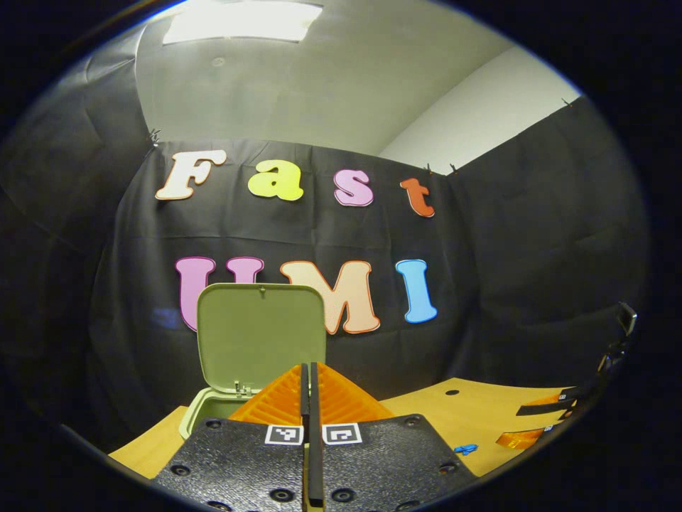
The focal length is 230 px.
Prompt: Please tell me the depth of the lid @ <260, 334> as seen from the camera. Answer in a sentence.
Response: The camera is separated from the lid @ <260, 334> by 0.260 metres.

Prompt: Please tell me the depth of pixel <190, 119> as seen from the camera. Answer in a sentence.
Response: The camera is separated from pixel <190, 119> by 1.468 metres.

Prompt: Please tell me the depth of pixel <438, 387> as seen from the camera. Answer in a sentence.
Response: The camera is separated from pixel <438, 387> by 0.722 metres.

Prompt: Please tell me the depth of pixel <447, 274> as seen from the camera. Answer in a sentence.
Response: The camera is separated from pixel <447, 274> by 0.951 metres.

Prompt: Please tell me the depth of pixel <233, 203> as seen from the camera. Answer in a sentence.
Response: The camera is separated from pixel <233, 203> by 0.735 metres.

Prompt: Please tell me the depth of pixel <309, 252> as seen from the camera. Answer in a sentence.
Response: The camera is separated from pixel <309, 252> by 0.764 metres.

